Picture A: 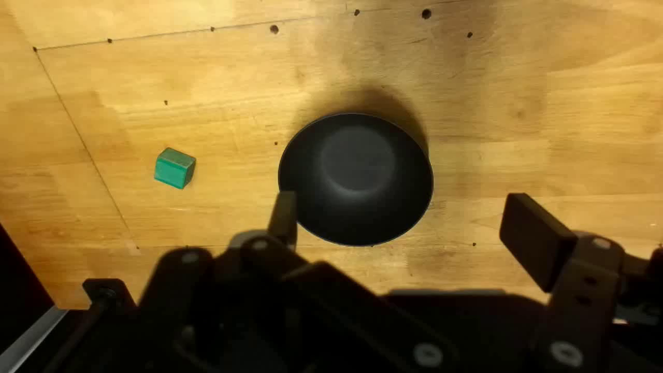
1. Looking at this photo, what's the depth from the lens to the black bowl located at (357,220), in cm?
I'd estimate 51 cm.
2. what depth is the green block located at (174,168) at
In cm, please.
51 cm from the camera.
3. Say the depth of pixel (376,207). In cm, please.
Roughly 50 cm from the viewpoint.
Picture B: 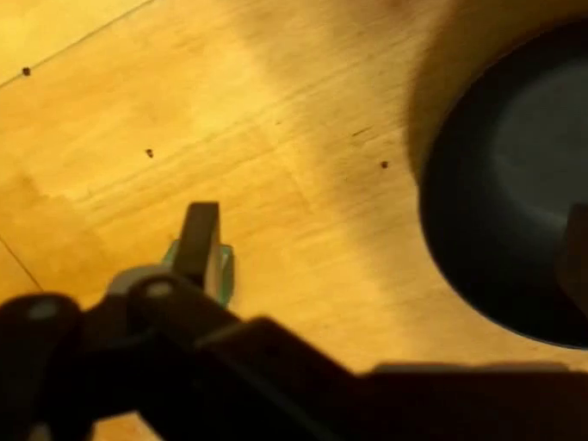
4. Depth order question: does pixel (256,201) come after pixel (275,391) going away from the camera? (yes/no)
yes
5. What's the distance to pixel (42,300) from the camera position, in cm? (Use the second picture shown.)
It's 11 cm away.
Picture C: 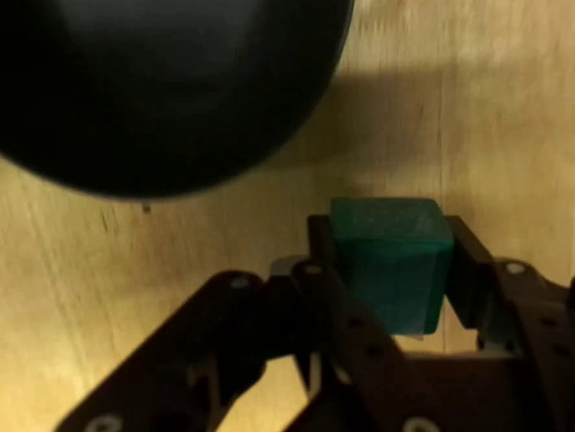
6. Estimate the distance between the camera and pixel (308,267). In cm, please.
Roughly 13 cm.
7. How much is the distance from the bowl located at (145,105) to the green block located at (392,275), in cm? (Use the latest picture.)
Best guess: 18 cm.
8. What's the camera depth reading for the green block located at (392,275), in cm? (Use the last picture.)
Looks like 15 cm.
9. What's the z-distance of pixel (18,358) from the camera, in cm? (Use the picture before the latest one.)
Close to 9 cm.
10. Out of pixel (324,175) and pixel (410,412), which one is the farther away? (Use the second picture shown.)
Pixel (324,175), by depth.
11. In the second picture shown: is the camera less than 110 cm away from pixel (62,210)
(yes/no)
yes
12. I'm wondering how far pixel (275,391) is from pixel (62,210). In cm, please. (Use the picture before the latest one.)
That's roughly 40 cm.
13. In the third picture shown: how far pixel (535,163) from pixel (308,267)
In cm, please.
About 22 cm, straight-line.
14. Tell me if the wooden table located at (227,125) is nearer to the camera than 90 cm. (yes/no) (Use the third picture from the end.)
yes
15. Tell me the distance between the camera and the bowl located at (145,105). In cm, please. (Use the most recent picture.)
Close to 27 cm.
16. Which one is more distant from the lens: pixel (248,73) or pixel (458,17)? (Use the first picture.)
The farther one is pixel (248,73).
